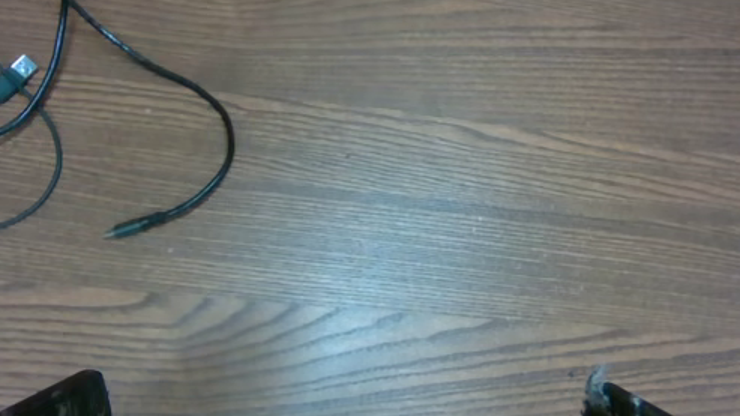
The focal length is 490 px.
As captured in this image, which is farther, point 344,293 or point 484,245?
point 484,245

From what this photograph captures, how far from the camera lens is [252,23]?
40.8 centimetres

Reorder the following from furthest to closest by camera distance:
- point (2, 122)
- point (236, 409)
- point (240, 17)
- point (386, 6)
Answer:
point (386, 6) → point (240, 17) → point (2, 122) → point (236, 409)

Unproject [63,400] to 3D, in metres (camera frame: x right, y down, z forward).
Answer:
(-0.051, 0.032, 0.077)

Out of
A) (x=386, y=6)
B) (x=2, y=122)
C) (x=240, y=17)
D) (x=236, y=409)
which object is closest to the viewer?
(x=236, y=409)

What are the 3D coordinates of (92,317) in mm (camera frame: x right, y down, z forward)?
(-190, 75, 323)

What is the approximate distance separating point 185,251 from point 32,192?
0.383ft

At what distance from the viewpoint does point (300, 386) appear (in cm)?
33.4

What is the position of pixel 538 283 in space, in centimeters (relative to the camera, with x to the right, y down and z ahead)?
(13.2, 5.9, 38.6)

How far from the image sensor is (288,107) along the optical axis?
392 millimetres

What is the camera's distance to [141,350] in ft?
1.059

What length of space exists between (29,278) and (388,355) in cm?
25.6

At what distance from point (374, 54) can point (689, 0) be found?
1.084 ft

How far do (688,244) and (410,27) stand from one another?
0.301 metres

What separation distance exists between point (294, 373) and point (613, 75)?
381mm

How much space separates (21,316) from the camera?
315 mm

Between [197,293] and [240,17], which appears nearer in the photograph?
[197,293]

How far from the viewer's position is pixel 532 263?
1.281ft

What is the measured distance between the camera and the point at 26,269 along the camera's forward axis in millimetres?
324

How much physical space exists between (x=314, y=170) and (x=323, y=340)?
12.9 centimetres

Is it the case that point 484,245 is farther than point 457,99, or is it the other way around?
point 457,99

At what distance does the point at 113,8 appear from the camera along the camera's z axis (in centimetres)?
39.0

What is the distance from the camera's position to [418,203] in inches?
15.27
